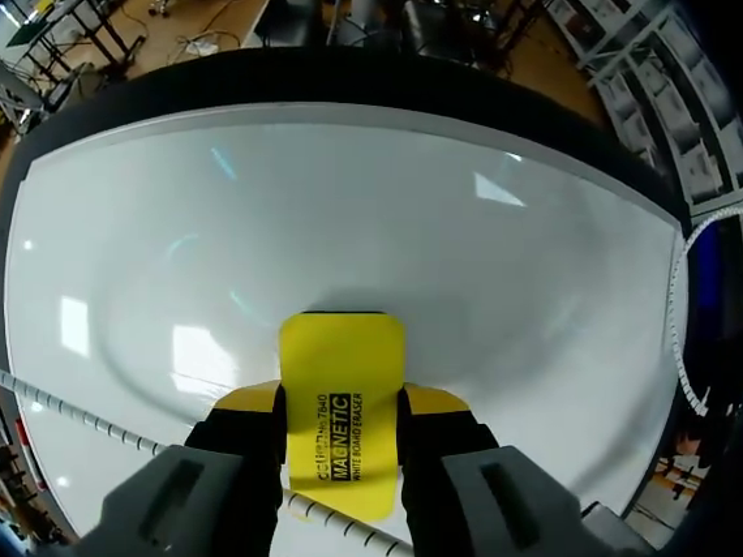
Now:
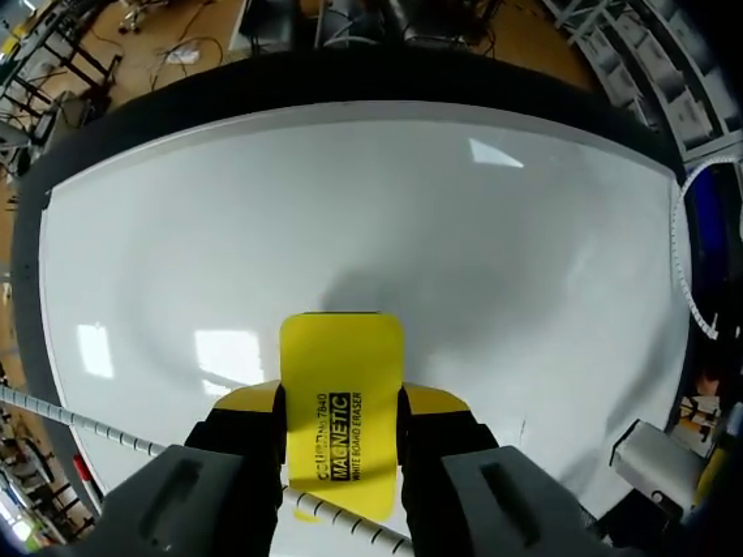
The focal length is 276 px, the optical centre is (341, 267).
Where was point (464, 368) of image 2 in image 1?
hidden
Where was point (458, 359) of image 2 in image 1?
hidden
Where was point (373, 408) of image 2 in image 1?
moved
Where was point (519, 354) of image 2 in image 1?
hidden
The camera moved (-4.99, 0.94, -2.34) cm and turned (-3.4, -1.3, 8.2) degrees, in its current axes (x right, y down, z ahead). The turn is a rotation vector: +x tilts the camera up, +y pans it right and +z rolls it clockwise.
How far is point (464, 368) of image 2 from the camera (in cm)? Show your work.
Match in image 1: hidden, so can't triangulate
Depth: about 15.3 cm
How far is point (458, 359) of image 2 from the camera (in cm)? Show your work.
Match in image 1: hidden, so can't triangulate
Depth: about 15.3 cm
